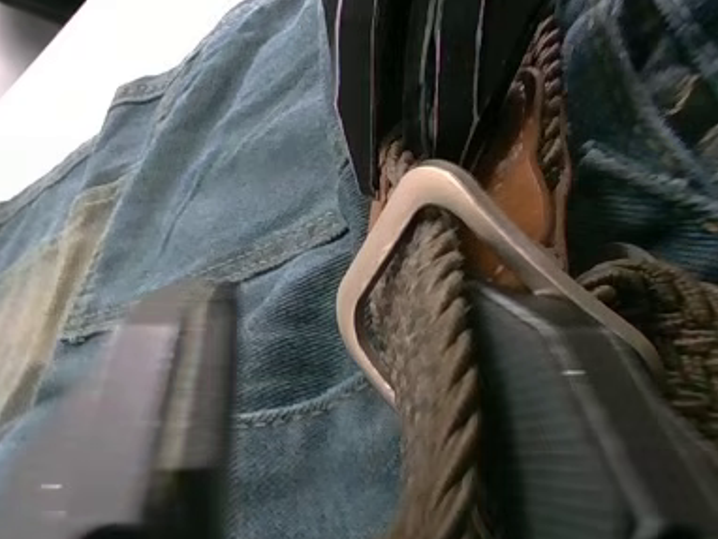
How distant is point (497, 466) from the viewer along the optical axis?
0.252 ft

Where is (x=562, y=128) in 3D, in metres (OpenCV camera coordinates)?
(0.031, -0.022, 0.116)

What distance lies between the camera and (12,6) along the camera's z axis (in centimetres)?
85.8

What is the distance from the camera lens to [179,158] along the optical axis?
30.6cm

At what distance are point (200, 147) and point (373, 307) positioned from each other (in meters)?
0.21

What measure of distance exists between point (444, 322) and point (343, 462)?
79 mm

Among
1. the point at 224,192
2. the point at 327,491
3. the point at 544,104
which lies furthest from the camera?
the point at 224,192

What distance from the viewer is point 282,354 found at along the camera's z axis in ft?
0.61

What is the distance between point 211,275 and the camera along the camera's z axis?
245 mm

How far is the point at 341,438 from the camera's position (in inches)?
6.27

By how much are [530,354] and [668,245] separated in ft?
0.22

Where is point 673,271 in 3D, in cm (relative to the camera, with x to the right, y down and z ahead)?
(4.2, 0.0, 10.4)

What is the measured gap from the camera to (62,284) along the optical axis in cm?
34.7

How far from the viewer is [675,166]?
0.14 metres

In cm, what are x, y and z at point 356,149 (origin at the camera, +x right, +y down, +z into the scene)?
(-0.1, -2.0, 12.3)

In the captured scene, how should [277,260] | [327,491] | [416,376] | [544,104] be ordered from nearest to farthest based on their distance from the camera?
[416,376] → [544,104] → [327,491] → [277,260]

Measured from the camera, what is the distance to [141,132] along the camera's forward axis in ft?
1.21

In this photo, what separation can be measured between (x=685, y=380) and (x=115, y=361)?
6.8 cm

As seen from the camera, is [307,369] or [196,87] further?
[196,87]

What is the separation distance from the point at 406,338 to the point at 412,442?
1.6 centimetres

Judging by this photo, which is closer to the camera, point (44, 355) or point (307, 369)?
point (307, 369)

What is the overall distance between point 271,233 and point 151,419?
0.571 ft

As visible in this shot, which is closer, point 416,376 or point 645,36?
point 416,376
